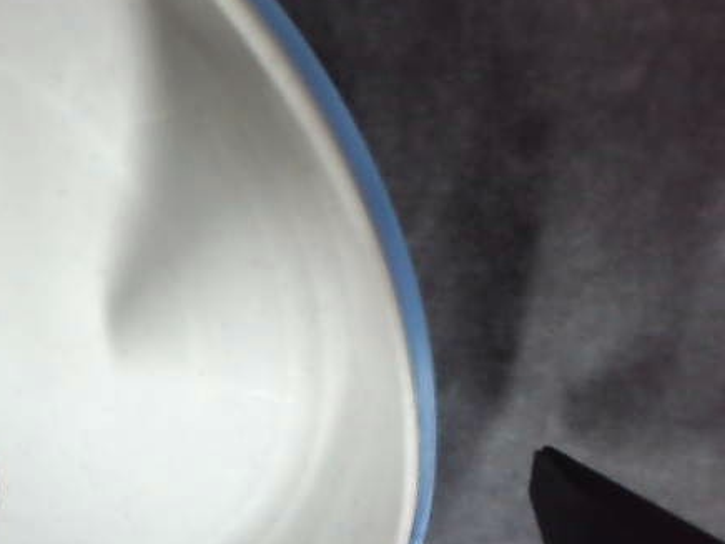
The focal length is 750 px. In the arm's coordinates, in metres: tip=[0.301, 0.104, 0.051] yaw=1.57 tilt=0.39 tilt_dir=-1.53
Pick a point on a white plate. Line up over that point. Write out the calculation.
White plate: at (57, 220)
Going straight down, the gripper lands at: (299, 427)
Error right in the image ~ -0.048 m
Error up in the image ~ 0.033 m
Image right, in the arm's axes = (cos(yaw), sin(yaw)) = (cos(1.57), sin(1.57)) = (0.001, 1.000)
Image up, in the arm's axes = (-sin(yaw), cos(yaw)) = (-1.000, 0.001)
Move = error right * image right + error up * image up = -0.048 * (0.001, 1.000) + 0.033 * (-1.000, 0.001) = (-0.033, -0.048) m
New position = tip + move = (0.301, 0.104) + (-0.033, -0.048) = (0.268, 0.056) m
Distance to move = sqrt((-0.033)**2 + (-0.048)**2) = 0.058 m
Lined up already (within 0.02 m)? 0.058 >= 0.02, so no
